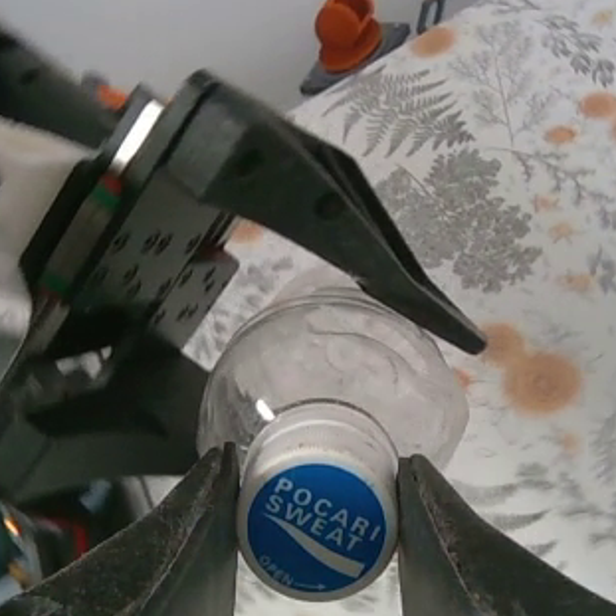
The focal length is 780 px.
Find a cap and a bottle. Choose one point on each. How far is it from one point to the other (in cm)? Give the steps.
Cap: at (319, 474), depth: about 13.3 cm
Bottle: at (355, 359), depth: about 18.9 cm
Difference across the image: about 2.2 cm
Depth difference = 18.9 - 13.3 = 5.6 cm
Total distance = sqrt(difference across the image^2 + depth difference^2) = sqrt(2.2^2 + 5.6^2) = 6.0 cm
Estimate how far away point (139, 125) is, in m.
0.184
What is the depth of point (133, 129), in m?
0.184
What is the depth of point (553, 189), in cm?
55.5
